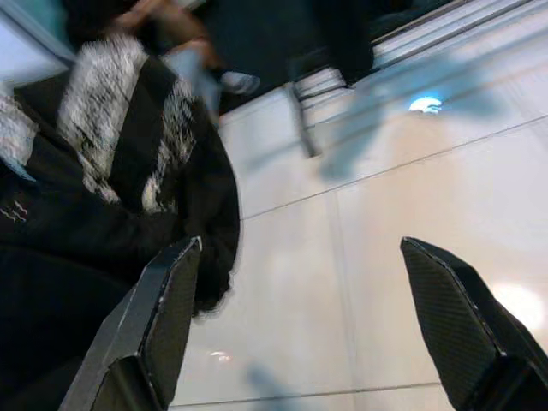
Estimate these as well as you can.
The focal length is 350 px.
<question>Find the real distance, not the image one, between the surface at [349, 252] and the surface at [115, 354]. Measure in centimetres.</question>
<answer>~84.7 centimetres.</answer>
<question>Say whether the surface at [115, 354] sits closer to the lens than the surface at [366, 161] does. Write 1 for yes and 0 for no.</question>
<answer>1</answer>
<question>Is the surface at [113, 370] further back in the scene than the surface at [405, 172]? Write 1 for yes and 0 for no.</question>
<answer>0</answer>
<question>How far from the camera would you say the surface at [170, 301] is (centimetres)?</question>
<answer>~8.1 centimetres.</answer>
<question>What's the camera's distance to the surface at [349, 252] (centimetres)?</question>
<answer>~87.9 centimetres.</answer>
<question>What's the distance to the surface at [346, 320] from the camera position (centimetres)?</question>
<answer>~79.9 centimetres.</answer>
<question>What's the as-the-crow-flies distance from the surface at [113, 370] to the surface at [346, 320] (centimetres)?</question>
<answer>~79.8 centimetres.</answer>
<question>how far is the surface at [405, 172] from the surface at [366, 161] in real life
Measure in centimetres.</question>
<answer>~13.4 centimetres.</answer>
